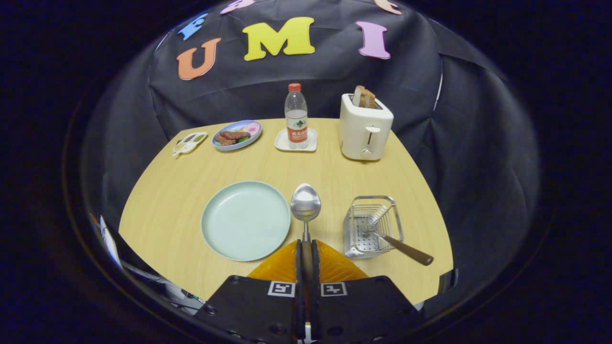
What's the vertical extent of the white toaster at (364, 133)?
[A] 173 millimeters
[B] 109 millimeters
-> A
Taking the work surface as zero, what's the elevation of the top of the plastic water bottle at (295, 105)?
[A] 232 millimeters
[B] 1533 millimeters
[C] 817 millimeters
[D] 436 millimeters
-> A
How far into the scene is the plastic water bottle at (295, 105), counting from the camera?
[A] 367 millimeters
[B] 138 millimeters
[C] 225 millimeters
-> A
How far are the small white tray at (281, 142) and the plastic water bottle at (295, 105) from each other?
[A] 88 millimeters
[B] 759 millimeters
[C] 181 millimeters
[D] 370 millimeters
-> C
